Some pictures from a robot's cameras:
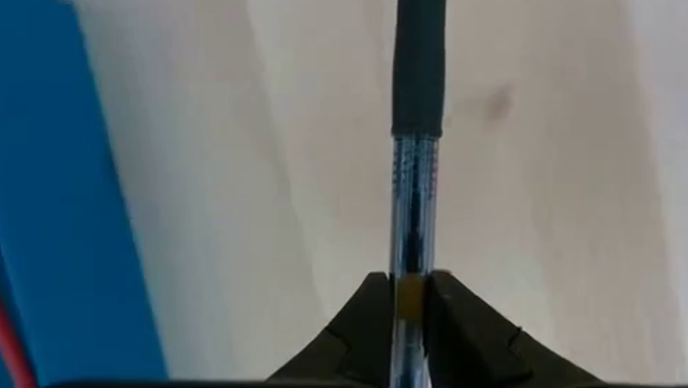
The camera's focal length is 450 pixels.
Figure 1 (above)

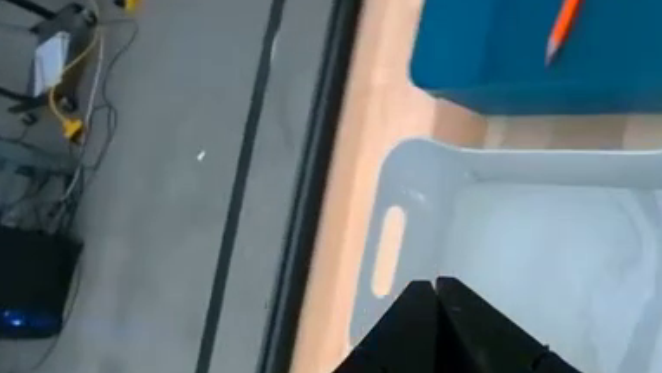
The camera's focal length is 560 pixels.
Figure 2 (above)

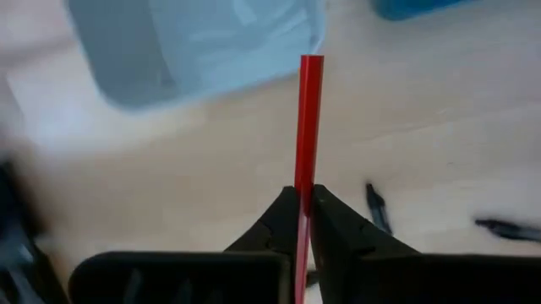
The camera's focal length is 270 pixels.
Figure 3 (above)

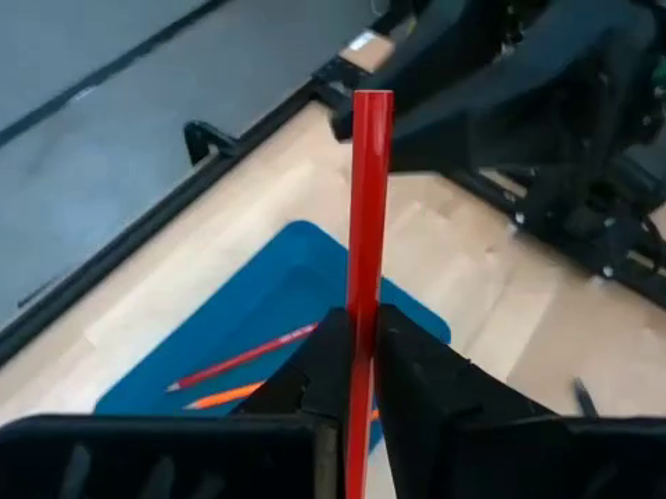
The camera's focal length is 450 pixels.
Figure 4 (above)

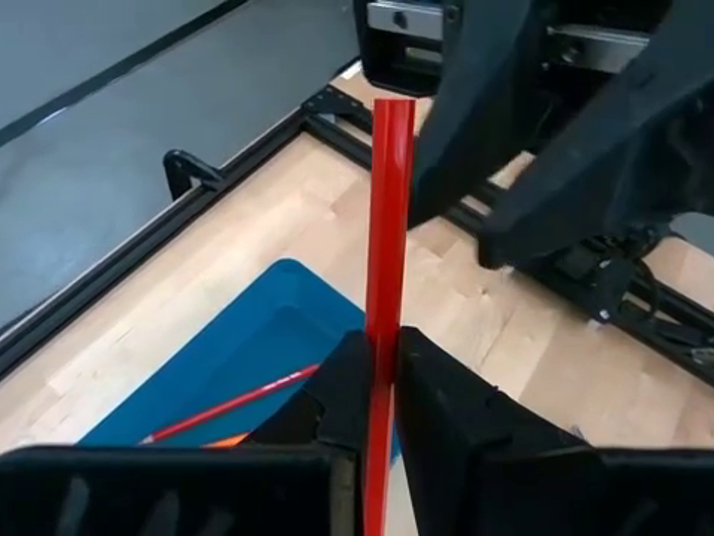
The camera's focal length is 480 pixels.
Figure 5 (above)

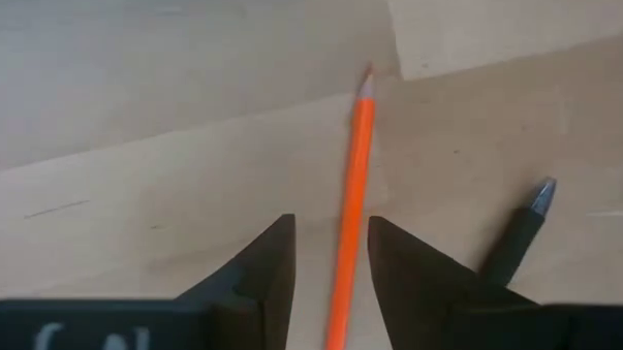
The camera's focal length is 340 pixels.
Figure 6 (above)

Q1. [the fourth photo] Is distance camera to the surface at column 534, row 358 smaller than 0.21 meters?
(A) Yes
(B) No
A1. B

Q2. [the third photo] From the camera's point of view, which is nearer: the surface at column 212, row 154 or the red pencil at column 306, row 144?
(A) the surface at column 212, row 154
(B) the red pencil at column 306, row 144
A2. B

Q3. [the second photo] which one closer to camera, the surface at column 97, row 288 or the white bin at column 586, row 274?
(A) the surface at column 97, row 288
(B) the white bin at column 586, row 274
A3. B

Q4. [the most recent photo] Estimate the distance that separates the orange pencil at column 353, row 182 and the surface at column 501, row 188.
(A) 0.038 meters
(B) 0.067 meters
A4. B

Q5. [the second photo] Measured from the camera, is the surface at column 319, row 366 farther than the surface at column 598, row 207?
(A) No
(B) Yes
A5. B

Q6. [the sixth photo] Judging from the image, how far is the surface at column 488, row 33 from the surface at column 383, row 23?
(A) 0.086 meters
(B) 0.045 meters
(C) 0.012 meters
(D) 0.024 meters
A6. B

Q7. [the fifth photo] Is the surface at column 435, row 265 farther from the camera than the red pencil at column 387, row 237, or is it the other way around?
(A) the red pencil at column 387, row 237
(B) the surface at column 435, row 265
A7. B

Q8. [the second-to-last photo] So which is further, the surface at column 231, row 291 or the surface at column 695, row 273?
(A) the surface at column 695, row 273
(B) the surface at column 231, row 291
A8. A

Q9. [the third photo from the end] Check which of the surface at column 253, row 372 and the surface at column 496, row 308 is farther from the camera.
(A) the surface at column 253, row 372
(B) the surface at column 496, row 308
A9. B

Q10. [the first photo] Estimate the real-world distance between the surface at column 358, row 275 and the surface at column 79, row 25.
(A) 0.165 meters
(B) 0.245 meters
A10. A

